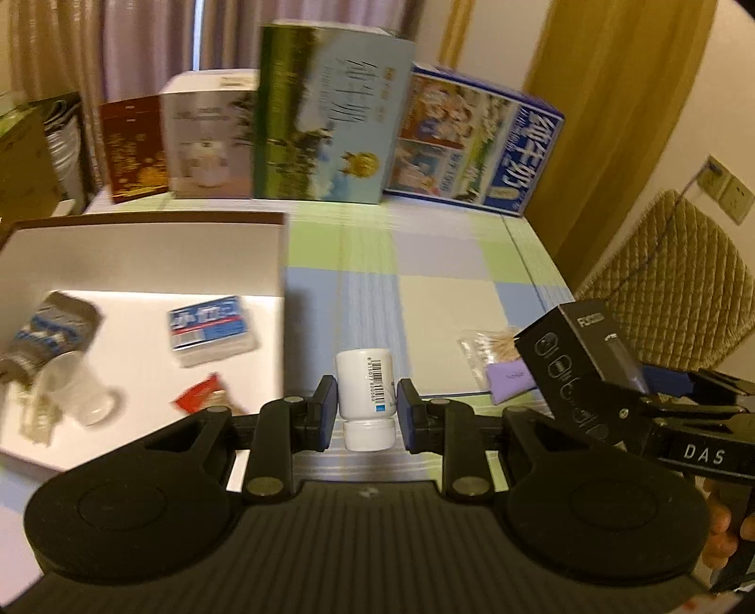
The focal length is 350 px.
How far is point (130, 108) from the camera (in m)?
0.358
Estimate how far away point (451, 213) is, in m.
0.591
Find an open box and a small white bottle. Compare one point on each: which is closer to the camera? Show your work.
Open box: at (142, 246), depth: about 30.5 cm
Small white bottle: at (364, 391), depth: about 14.4 cm
Compare the depths: 14.4 < 30.5
Answer: small white bottle
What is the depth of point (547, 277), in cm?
52.5
